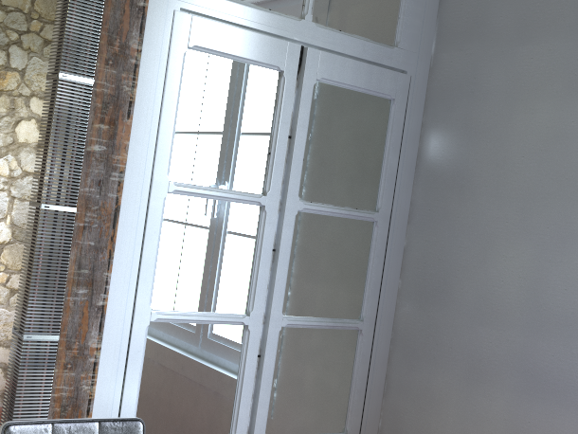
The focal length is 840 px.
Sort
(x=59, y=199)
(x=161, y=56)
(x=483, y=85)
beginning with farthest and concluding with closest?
(x=483, y=85) → (x=161, y=56) → (x=59, y=199)

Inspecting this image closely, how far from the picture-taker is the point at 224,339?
2.95m

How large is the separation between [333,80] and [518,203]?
0.80 metres

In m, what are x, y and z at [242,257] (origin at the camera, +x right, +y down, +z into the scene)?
(-0.17, 0.14, 2.97)

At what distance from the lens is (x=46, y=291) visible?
2.51m

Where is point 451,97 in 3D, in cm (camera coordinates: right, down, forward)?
(63, -47, 332)

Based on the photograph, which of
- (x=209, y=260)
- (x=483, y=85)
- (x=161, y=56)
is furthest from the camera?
(x=483, y=85)

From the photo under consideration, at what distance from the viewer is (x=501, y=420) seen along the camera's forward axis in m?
2.98

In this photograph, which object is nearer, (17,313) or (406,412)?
(17,313)

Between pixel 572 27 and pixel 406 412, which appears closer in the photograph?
pixel 572 27

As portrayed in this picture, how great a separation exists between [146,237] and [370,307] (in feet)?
3.45

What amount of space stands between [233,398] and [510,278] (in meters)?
1.07

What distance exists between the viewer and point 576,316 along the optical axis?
280 cm

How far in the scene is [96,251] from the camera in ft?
8.54

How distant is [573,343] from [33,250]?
1.75m

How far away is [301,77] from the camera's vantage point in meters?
3.05

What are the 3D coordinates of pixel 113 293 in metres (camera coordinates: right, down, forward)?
(-0.56, 0.24, 2.66)

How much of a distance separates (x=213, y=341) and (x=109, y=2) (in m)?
1.20

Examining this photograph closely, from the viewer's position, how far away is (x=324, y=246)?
3.19 m

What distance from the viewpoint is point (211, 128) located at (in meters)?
2.84

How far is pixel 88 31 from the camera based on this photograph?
251cm

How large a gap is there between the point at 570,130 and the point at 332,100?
0.84m

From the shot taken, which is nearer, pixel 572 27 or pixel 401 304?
pixel 572 27
